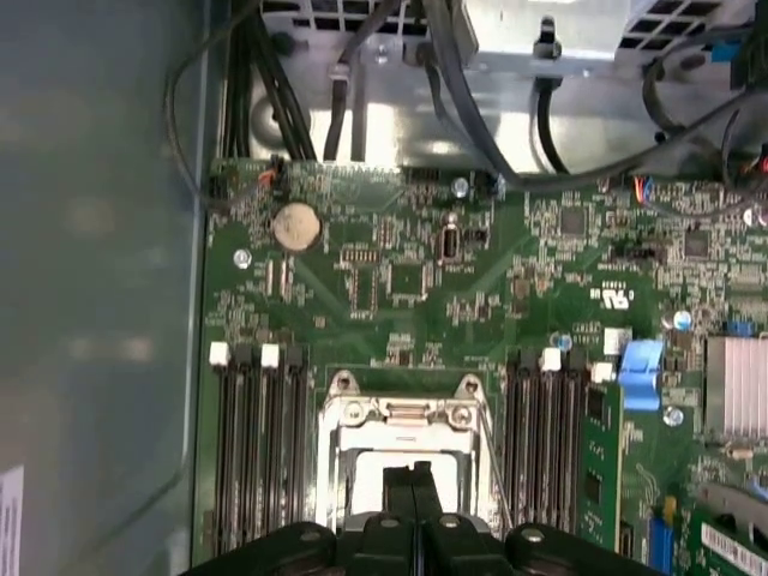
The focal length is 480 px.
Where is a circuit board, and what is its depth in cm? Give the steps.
Pixel: (414, 281)
Endpoints: (201, 360), (704, 378)
Size in pixels = √((704 − 201)² + (378 − 360)²) = 503 px
Real size ≈ 22.5 cm
Depth = focal length × real size / size in pixels = 480 × 22.5 / 503 = 21.5 cm
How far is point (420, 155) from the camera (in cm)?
22.5
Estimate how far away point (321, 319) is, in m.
0.21
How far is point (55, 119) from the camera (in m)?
0.11
